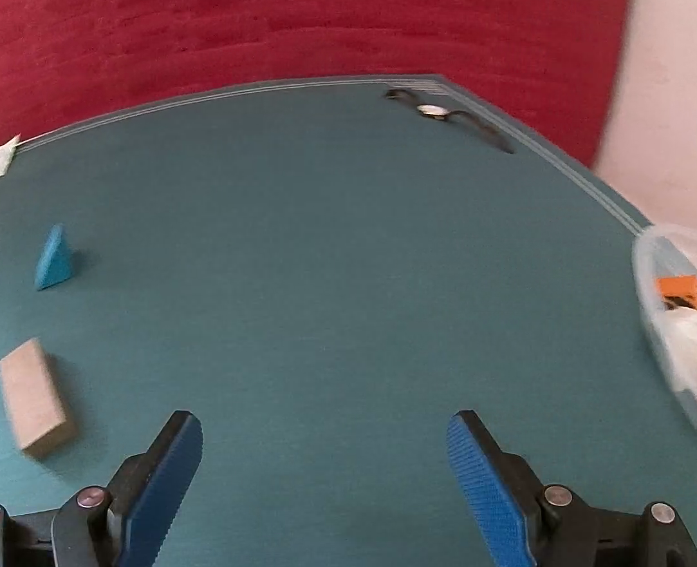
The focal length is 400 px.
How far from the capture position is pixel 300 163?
1.029 feet

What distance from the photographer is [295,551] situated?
11.7 cm

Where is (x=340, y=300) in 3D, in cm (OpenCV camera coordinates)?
(-0.4, 0.9, 20.8)

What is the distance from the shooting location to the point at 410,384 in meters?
0.173

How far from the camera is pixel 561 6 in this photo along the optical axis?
52.8cm

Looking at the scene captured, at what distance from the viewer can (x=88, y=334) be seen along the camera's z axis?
0.179 m

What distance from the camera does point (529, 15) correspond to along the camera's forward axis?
530mm

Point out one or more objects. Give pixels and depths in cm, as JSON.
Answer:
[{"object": "teal worktop", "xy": [325, 276], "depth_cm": 22.1}]

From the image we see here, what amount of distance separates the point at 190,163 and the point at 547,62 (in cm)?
67.1

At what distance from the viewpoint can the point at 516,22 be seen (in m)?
0.536

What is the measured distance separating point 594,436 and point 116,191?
0.364 meters

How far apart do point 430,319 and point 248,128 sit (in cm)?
27.6

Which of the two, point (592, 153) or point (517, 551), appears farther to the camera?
point (592, 153)

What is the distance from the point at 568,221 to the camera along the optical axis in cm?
28.8

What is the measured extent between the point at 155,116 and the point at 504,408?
45.2 centimetres

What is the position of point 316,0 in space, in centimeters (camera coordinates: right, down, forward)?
(-3.8, -38.9, 44.5)

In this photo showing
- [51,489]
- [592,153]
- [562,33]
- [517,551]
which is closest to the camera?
[517,551]

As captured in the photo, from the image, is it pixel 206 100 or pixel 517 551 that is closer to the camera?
pixel 517 551
